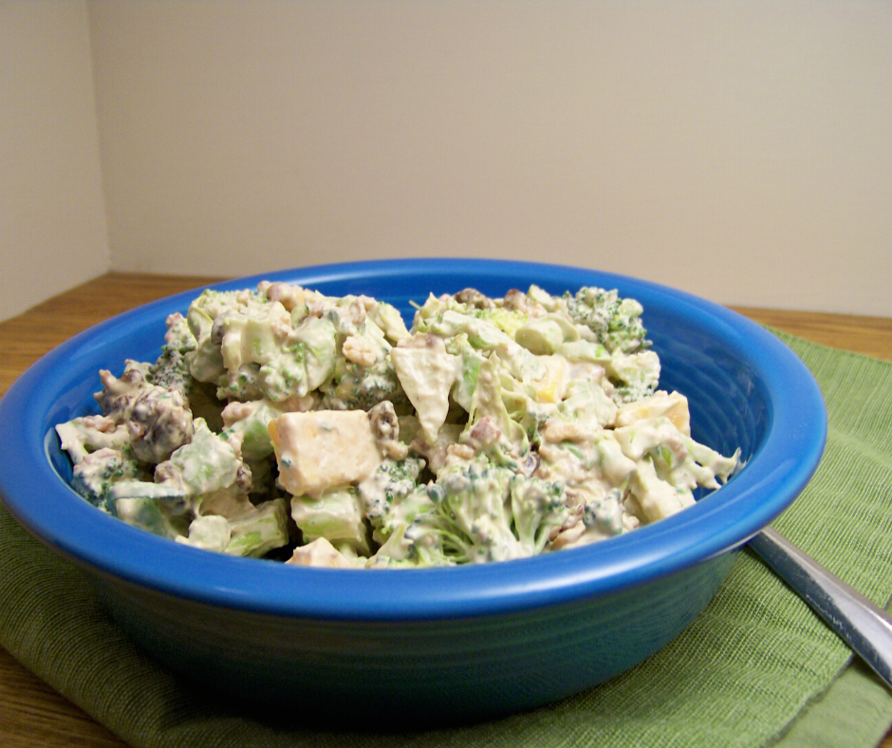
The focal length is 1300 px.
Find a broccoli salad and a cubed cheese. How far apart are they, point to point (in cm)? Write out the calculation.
Broccoli salad: at (393, 429), depth ≈ 26.7 cm
Cubed cheese: at (323, 449), depth ≈ 25.4 cm
Offset in the image plane ≈ 1.4 cm
Depth offset = 26.7 − 25.4 = 1.3 cm
Distance = √(offset in the image plane² + depth offset²) = √(1.4² + 1.3²) = 1.9 cm
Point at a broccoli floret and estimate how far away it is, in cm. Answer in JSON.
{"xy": [609, 318], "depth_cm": 32.3}
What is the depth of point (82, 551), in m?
0.227
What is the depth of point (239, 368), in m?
0.280
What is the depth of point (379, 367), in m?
0.277
